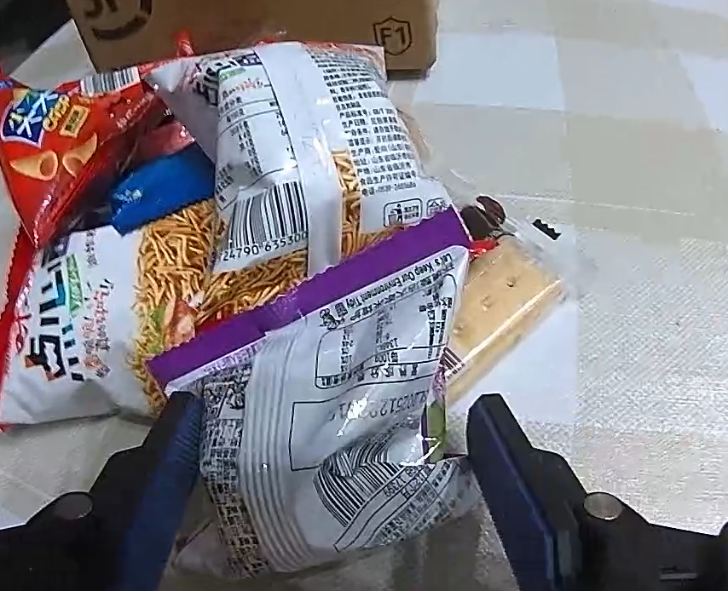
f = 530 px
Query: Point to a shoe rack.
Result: I'd need a view that shows the shoe rack, and this one doesn't.
